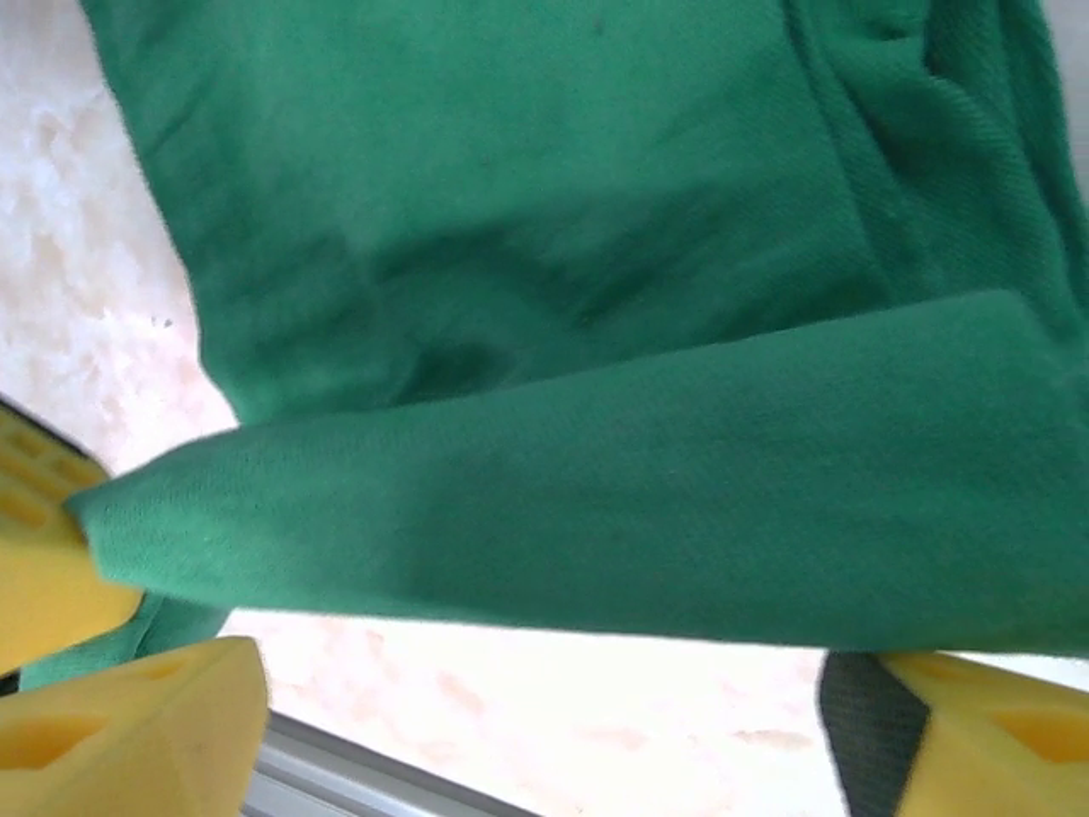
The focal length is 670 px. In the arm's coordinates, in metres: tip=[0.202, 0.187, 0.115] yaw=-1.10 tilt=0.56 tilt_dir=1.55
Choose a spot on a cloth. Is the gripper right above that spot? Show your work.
Cloth: at (633, 315)
Spot straight below the gripper: (719, 493)
Gap right in the picture: about -0.025 m
Gap up in the picture: about 0.044 m
Picture right, in the arm's axes = (cos(yaw), sin(yaw)) = (cos(-1.10), sin(-1.10)) = (0.454, -0.891)
Picture up, in the arm's axes = (-sin(yaw), cos(yaw)) = (0.891, 0.454)
Move = gap right * picture right + gap up * picture up = -0.025 * (0.454, -0.891) + 0.044 * (0.891, 0.454) = (0.028, 0.042) m
New position = tip + move = (0.202, 0.187) + (0.028, 0.042) = (0.230, 0.229) m
Length of the move = sqrt(0.028^2 + 0.042^2) = 0.050 m
Lined up (within 0.02 m)? 0.050 >= 0.02, so no
